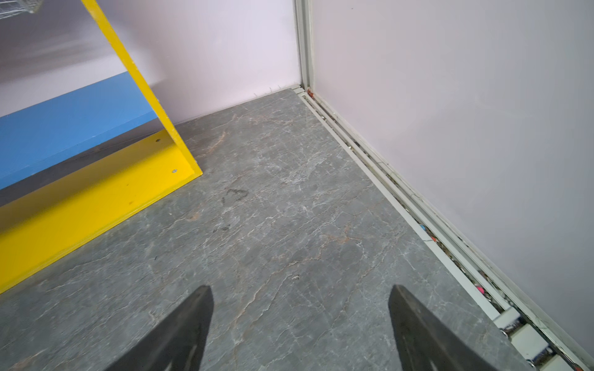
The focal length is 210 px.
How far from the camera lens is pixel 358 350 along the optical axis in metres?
0.229

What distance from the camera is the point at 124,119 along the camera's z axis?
304 millimetres

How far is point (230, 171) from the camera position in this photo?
420mm

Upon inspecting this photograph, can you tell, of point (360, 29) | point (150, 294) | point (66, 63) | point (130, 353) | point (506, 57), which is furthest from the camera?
point (66, 63)

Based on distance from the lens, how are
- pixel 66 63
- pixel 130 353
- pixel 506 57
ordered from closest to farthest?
pixel 130 353 < pixel 506 57 < pixel 66 63

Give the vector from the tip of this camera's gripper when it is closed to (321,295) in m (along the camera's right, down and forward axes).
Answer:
(0.029, 0.089, 0.173)

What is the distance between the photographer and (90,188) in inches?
16.18

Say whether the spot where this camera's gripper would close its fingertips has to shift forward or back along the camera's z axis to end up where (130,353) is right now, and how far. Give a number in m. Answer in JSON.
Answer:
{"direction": "back", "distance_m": 0.032}

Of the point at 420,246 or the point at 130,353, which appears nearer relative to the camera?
the point at 130,353

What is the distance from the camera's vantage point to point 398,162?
0.395 meters

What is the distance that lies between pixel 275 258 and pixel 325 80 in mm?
430

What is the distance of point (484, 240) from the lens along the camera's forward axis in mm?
297

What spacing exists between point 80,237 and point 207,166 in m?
0.223

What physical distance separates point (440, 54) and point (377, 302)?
306 millimetres

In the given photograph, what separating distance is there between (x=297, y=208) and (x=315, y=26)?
0.420 meters

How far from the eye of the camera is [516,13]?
0.647ft

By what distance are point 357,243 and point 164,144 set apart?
17.86 inches

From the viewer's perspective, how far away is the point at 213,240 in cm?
33.0

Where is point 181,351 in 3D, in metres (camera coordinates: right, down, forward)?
(-0.045, 0.062, 0.080)

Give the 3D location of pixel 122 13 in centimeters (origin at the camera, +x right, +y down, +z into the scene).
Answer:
(-35.6, -31.0, 41.7)

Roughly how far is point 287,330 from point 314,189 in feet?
0.658

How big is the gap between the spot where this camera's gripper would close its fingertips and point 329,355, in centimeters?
19.2

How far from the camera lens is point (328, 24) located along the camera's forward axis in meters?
0.449

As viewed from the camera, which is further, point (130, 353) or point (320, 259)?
point (320, 259)

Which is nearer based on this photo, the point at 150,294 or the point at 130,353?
the point at 130,353

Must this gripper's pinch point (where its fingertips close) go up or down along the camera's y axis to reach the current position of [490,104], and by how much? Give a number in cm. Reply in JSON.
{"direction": "up", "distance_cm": 13.1}

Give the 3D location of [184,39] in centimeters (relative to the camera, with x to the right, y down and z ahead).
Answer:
(-26.4, -29.8, 47.5)
